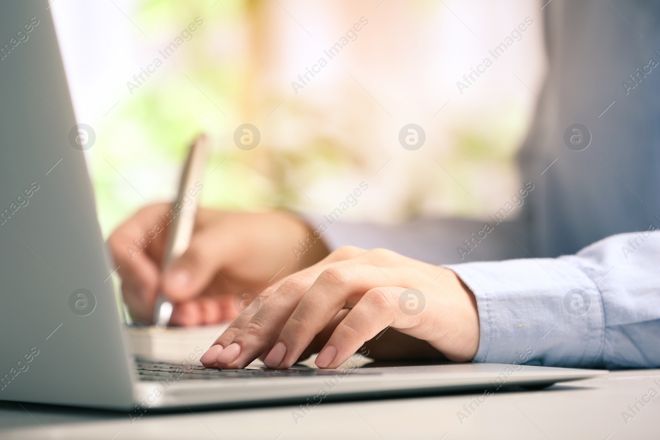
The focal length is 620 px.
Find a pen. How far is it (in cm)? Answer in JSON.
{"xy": [181, 220], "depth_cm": 40.1}
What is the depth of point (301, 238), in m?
0.380
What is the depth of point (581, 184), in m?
0.360
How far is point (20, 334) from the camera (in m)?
0.131
